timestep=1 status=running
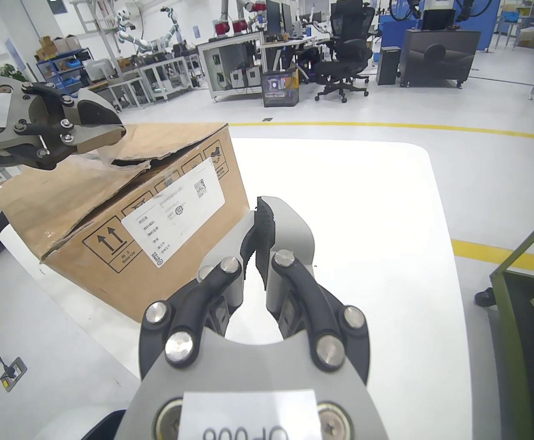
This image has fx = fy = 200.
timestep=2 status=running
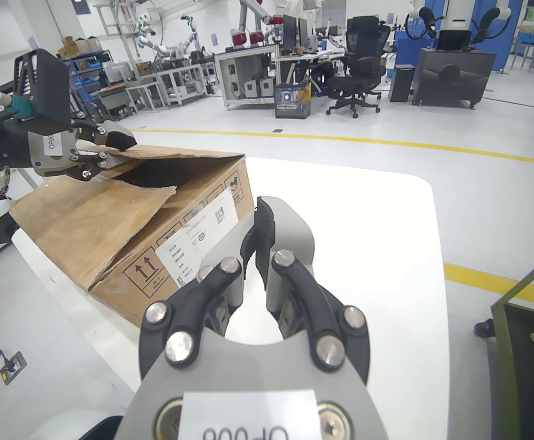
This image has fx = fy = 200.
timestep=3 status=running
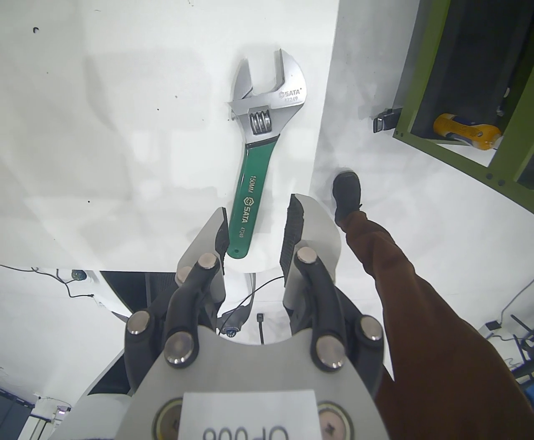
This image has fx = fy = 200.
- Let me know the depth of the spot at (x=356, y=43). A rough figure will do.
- 0.6 m
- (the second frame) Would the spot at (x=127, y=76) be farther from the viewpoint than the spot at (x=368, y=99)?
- Yes
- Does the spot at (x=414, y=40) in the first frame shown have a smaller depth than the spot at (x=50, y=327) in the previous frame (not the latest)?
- No
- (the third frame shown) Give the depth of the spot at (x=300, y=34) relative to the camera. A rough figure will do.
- 0.1 m
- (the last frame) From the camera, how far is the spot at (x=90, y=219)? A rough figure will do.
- 0.2 m
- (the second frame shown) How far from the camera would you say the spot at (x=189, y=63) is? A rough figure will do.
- 4.7 m
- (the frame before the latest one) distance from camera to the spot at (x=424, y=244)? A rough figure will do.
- 0.3 m
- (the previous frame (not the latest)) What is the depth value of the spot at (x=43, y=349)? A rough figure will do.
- 0.9 m
